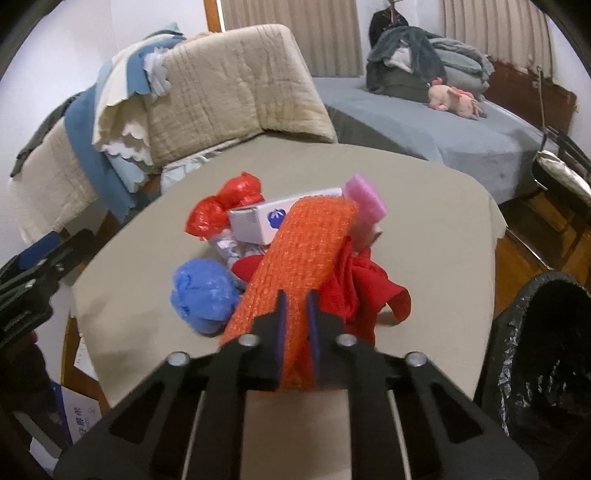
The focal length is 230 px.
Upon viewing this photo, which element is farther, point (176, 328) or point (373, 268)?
point (176, 328)

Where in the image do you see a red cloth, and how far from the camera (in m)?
[355,292], 0.160 m

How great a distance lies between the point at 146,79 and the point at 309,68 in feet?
7.576

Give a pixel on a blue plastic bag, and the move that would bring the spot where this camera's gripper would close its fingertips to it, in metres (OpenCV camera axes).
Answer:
(203, 292), offset (-0.080, 0.006, 0.050)

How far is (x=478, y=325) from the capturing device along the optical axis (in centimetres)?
16.5

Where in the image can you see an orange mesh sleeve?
(307, 244)

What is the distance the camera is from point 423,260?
0.756 ft

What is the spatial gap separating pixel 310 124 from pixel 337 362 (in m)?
0.472

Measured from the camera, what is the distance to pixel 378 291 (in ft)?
0.471

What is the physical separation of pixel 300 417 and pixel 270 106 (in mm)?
553

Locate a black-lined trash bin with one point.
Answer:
(547,343)

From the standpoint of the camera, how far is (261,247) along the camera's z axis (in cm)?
18.6

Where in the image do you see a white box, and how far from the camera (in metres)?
[266, 218], 0.174 metres

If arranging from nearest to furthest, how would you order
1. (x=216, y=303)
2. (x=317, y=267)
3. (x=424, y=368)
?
(x=424, y=368)
(x=317, y=267)
(x=216, y=303)

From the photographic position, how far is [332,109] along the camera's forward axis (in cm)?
97.3

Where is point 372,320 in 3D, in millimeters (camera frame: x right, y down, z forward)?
(54, 56, 149)

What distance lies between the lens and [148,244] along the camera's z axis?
308 millimetres

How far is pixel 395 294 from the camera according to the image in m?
0.139

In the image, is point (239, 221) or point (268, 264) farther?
point (239, 221)

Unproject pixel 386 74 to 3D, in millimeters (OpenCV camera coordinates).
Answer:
(561, -1052, 1046)

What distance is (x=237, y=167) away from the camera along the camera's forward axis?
43.1 cm

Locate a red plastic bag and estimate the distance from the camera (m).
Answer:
[222, 207], 0.227 m

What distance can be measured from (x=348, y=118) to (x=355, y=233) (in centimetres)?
86.7
